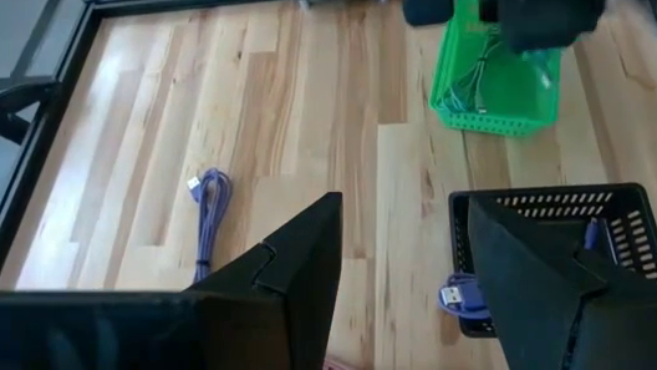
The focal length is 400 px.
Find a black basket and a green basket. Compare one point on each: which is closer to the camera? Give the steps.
Black basket: at (563, 207), depth ≈ 35.8 cm
Green basket: at (521, 102), depth ≈ 39.6 cm
Compare the depths: 35.8 < 39.6
Answer: black basket
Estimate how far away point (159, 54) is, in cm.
55.6
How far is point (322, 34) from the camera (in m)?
0.529
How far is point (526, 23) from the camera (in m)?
0.241
